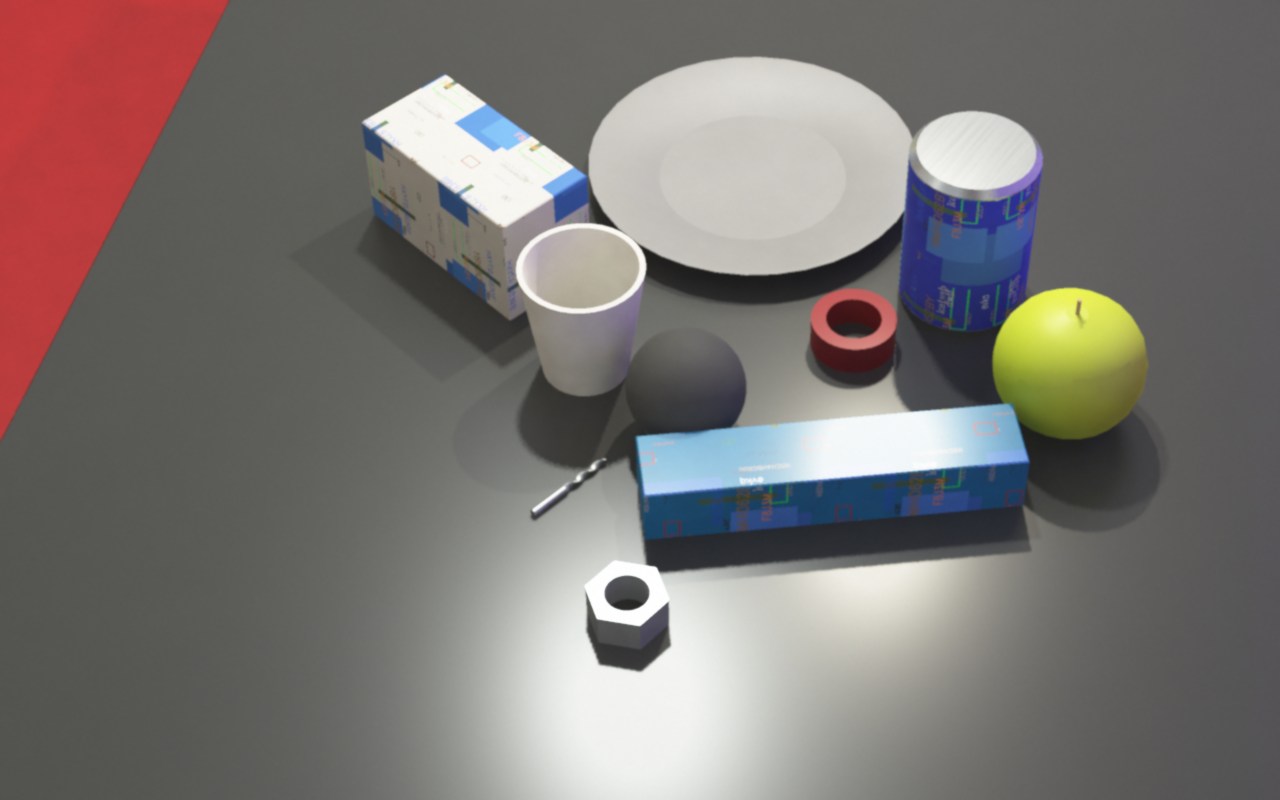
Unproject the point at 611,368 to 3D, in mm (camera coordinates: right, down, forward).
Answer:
(-16, -18, 1358)

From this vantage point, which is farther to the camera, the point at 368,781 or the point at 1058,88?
the point at 1058,88

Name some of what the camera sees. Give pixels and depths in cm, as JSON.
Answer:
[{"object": "box", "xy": [830, 471], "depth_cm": 128.0}]

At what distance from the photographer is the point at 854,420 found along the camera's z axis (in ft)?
4.28

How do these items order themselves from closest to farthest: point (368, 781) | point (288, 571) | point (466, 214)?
point (368, 781) → point (288, 571) → point (466, 214)

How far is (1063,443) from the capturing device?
1339 mm

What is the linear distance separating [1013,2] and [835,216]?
251 millimetres

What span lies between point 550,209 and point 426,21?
284mm

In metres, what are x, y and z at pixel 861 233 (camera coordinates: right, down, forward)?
(0.132, -0.099, 1.438)

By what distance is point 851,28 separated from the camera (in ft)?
5.23

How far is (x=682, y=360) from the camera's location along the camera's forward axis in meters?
1.30

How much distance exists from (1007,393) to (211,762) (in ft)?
1.53

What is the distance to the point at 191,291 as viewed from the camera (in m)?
1.44

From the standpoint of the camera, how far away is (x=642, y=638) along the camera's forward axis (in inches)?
48.91

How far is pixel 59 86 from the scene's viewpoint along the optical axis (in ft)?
8.95

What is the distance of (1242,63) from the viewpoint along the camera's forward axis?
1562mm

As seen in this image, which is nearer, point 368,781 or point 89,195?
point 368,781

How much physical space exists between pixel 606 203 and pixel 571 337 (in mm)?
157
